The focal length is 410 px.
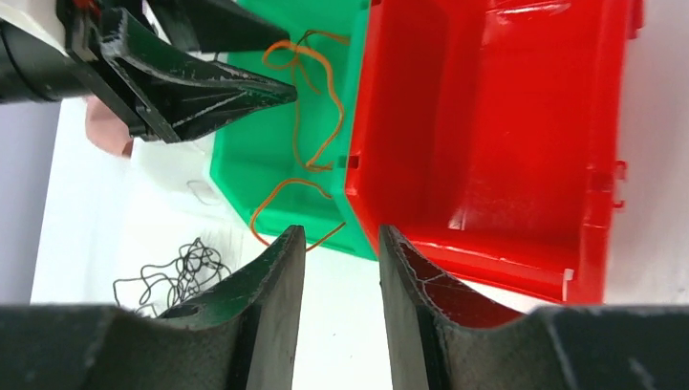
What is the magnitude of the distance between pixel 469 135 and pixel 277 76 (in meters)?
0.16

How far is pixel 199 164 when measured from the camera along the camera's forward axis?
39.8 cm

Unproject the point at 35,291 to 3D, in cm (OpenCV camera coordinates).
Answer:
(-50.9, 15.8, 67.8)

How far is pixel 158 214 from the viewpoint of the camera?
0.48 m

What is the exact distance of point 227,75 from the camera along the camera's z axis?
0.22m

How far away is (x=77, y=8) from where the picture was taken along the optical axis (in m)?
0.17

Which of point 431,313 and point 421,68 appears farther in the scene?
point 421,68

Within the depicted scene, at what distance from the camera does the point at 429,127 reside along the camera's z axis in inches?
10.60

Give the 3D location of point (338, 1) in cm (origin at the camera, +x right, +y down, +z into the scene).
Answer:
(-0.4, -13.0, 27.4)

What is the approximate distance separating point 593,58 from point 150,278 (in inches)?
18.53

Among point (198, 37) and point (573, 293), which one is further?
point (198, 37)

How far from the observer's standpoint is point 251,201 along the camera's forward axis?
1.031 feet

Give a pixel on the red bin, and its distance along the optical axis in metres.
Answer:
[505,97], 0.251 metres

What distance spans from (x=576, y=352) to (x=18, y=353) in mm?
43

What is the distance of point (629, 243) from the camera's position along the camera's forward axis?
0.21 metres

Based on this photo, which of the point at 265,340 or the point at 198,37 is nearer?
the point at 265,340

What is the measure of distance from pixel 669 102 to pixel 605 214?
0.329ft

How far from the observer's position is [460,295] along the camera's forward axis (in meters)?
0.08
